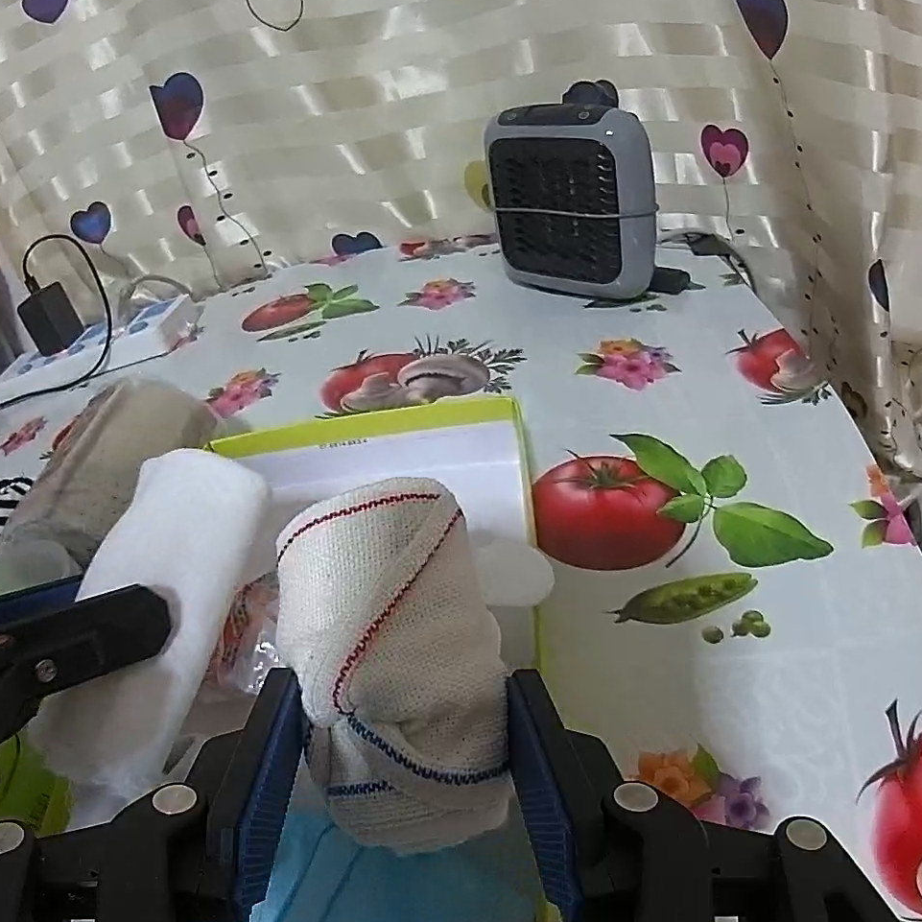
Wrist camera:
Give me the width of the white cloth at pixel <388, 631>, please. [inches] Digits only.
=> 1.6
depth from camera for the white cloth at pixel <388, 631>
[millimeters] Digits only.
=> 111
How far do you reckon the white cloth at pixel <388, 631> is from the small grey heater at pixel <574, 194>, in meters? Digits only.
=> 0.328
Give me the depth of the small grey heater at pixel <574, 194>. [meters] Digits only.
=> 0.313
